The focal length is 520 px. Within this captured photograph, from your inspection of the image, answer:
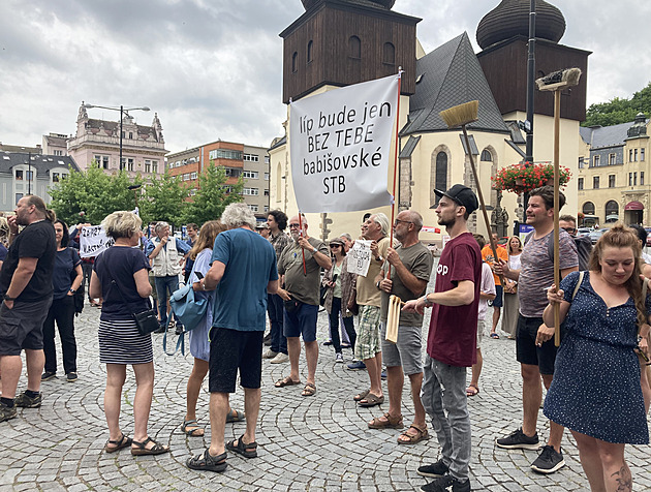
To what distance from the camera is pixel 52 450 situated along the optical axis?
426 cm

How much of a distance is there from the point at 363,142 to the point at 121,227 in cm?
237

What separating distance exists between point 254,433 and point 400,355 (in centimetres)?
141

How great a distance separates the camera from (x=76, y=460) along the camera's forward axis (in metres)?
4.06

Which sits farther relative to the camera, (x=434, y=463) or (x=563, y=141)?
(x=563, y=141)

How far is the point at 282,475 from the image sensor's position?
383 centimetres

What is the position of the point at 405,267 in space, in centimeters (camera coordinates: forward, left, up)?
(455, -70, -18)

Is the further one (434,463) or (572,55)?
(572,55)

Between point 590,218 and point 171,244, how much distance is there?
66271 millimetres

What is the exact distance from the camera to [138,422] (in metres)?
4.18

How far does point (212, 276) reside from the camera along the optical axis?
12.8ft

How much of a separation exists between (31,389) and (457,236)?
14.8ft

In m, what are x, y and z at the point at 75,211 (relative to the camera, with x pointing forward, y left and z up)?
(48.16, 22.98, 3.19)

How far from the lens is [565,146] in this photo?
4053 centimetres

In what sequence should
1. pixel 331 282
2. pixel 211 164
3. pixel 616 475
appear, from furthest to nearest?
pixel 211 164
pixel 331 282
pixel 616 475

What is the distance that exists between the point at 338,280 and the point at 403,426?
352 cm

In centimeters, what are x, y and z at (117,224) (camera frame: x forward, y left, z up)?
(430, 171, 17)

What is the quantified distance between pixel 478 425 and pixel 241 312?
2.54 m

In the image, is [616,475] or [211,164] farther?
[211,164]

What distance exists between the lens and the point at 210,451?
12.9 feet

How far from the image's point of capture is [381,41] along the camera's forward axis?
35.0 meters

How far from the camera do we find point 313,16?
34.4 m

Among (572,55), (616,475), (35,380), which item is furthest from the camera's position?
(572,55)
